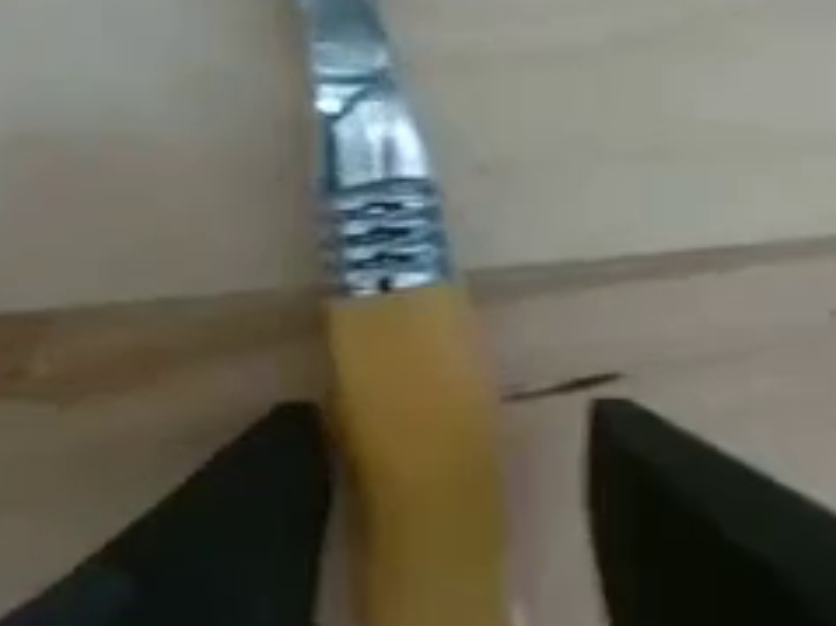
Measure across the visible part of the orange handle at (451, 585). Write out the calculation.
True span: about 1.4 cm
Opposite edges: (364, 597), (506, 578)
Span in the image = sqrt((506 - 364)^2 + (597 - 578)^2) = 143 px
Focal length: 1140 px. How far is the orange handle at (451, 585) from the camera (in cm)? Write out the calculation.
Distance from the camera = focal length * true span / span in the image = 1140 * 1.4 / 143 = 11.2 cm
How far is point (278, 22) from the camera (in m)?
0.110
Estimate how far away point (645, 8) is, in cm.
12.0
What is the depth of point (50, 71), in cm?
10.5
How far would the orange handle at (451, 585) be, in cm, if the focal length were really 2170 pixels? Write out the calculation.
Distance from the camera = focal length * true span / span in the image = 2170 * 1.4 / 143 = 21.2 cm
